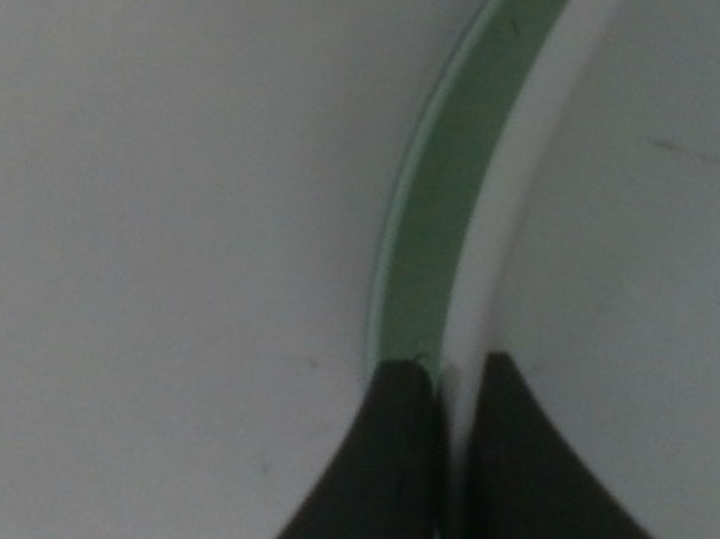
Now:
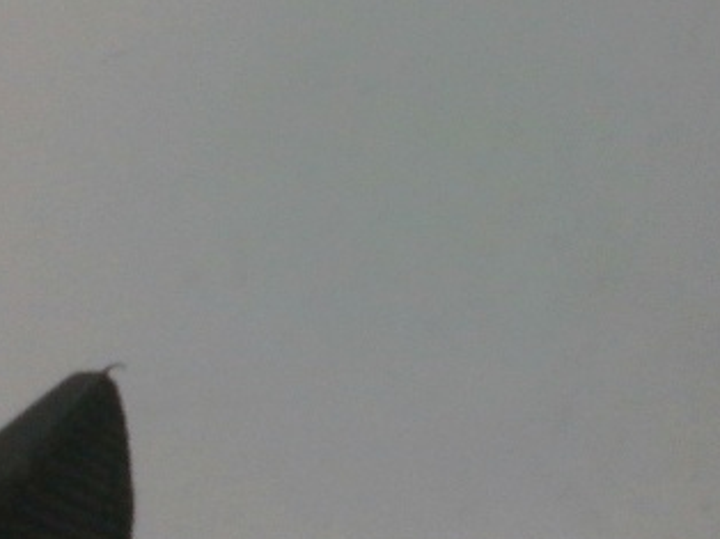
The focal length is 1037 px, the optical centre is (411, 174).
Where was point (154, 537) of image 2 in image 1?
out of view
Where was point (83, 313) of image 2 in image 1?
out of view
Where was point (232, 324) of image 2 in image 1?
out of view
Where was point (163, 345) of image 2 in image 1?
out of view
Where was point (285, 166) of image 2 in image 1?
out of view
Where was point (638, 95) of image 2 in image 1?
out of view
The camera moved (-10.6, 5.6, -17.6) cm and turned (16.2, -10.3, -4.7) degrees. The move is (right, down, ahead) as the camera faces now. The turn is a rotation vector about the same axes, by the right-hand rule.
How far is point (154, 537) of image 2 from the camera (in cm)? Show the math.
Match in image 1: out of view, so can't triangulate
Depth ≈ 30.6 cm
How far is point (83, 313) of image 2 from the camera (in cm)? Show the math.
Match in image 1: out of view, so can't triangulate
Depth ≈ 30.7 cm
